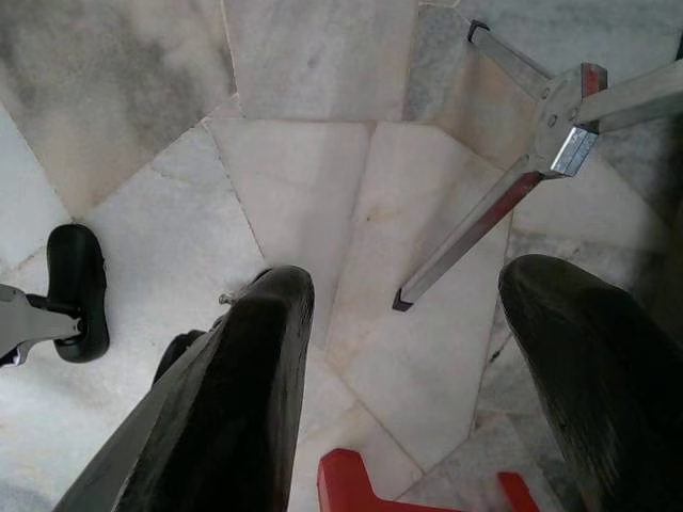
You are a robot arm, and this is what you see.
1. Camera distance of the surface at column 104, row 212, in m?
Around 0.595 metres.
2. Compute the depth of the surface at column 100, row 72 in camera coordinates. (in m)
Around 0.575 metres.
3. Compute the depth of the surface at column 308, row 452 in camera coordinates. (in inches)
Around 25.9 inches.
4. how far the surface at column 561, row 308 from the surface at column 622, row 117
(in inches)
Around 10.1 inches.
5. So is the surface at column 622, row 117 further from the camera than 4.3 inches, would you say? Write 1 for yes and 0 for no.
1
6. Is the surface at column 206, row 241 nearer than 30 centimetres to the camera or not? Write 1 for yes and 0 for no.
0
